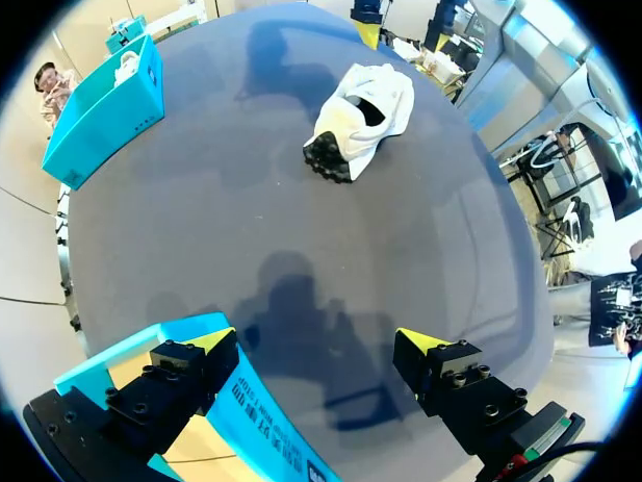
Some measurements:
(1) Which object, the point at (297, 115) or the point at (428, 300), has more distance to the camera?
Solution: point at (297, 115)
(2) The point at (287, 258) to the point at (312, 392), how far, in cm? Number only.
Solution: 18.7
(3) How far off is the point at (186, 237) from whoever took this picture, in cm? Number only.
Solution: 27.4
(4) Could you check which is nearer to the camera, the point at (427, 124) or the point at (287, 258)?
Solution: point at (287, 258)
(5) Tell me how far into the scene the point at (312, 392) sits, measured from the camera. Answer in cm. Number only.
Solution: 24.4
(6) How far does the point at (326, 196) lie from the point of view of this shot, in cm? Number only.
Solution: 30.9
